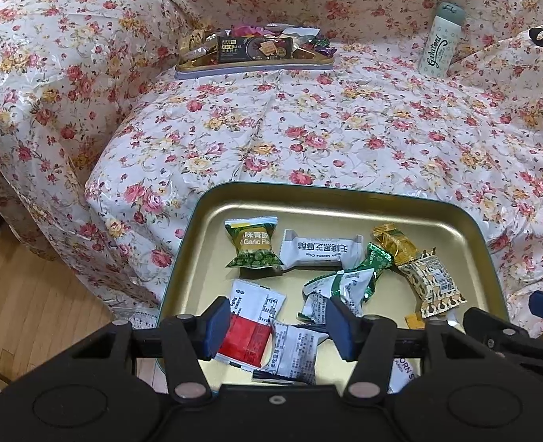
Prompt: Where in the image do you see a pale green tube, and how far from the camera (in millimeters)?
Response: <441, 38>, 465 millimeters

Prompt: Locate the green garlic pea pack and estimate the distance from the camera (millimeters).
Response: <253, 242>, 270 millimeters

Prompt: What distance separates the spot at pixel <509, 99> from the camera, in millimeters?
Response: Roughly 412 millimeters

